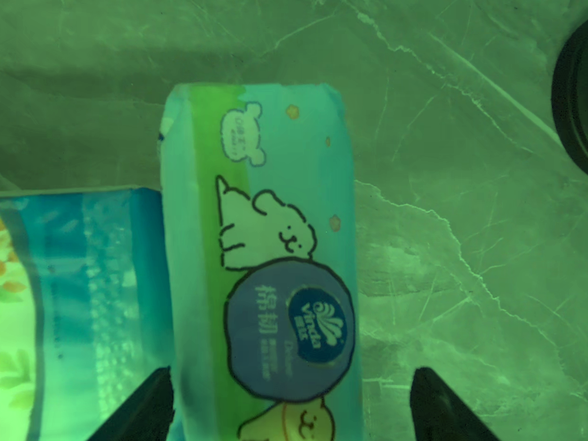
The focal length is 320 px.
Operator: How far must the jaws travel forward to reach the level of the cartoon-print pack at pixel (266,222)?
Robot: 1.7 centimeters
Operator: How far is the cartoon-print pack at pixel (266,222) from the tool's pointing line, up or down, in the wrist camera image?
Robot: 4.3 centimeters up
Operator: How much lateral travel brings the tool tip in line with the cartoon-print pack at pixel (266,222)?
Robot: 0.9 centimeters to the left
